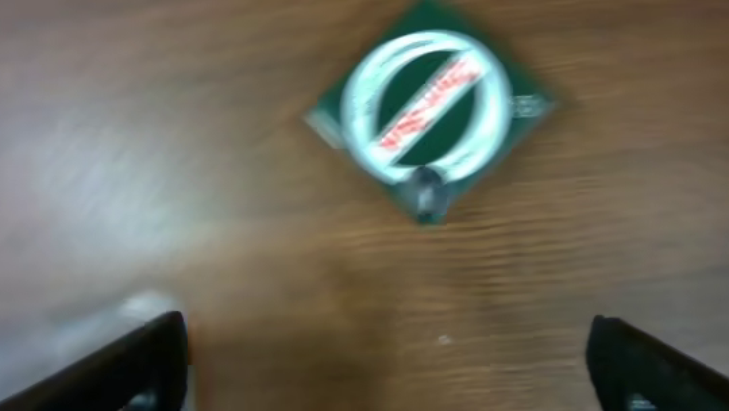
if the hand moves 1.8 inches straight ahead, does it still fall short of the green box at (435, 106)
Answer yes or no.
Yes.
Should the TCP slide left or right to align with the green box?
Right.
In image space from the wrist cam, does the gripper go up or down toward the green box?
Up.
